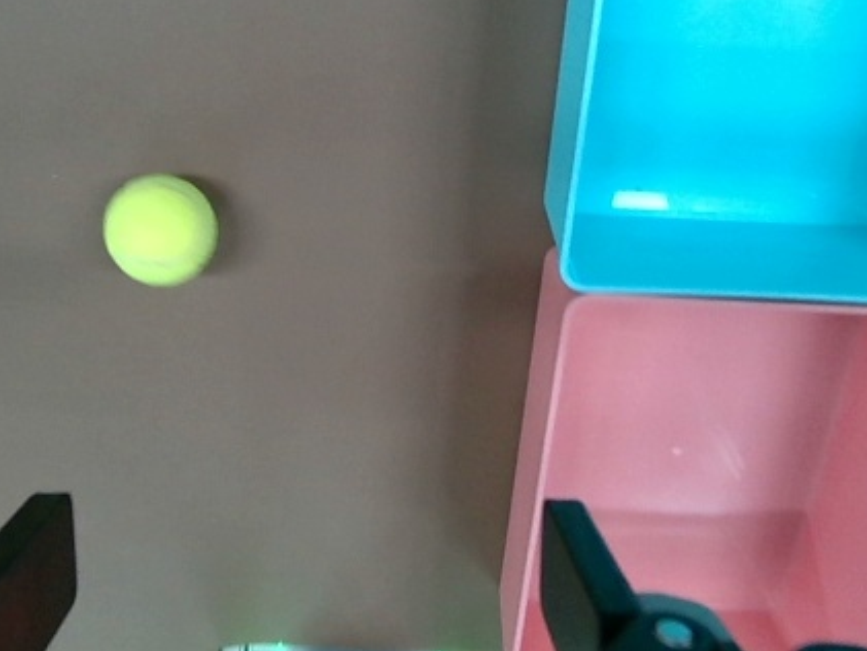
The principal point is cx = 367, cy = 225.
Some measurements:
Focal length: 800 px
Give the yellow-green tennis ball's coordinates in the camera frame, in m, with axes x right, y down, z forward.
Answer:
[-0.123, 0.001, 0.472]
